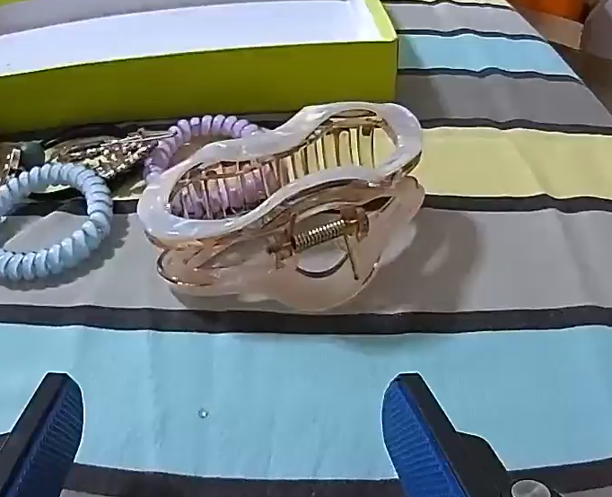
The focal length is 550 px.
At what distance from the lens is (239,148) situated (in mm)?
166

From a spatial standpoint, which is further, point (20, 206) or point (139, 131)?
point (139, 131)

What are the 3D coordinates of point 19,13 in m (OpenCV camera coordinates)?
(-0.196, -0.166, 0.324)

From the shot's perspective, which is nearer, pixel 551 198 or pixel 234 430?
pixel 234 430

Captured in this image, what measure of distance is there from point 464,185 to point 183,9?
0.232 metres

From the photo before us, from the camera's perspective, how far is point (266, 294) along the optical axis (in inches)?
6.23

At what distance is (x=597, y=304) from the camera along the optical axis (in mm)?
162

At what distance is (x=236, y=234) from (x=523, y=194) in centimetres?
11.8

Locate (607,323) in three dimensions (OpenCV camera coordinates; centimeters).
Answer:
(9.7, 2.3, 15.7)

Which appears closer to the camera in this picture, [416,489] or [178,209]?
[416,489]

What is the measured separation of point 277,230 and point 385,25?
142mm

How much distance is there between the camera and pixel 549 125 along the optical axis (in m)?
0.235

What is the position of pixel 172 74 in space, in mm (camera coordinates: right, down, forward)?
(-55, -74, 221)

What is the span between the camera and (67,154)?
0.213 meters

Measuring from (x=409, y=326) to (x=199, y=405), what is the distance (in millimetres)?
64

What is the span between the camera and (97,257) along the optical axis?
0.178 m

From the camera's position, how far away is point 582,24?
1.043 m

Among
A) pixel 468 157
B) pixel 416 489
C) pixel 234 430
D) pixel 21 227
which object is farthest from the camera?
pixel 468 157

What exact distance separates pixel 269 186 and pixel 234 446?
7.9cm

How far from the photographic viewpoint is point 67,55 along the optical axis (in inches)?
11.40

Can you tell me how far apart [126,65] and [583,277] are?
195mm

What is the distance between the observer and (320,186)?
0.145 m

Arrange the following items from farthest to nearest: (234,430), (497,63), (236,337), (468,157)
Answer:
(497,63) > (468,157) > (236,337) > (234,430)
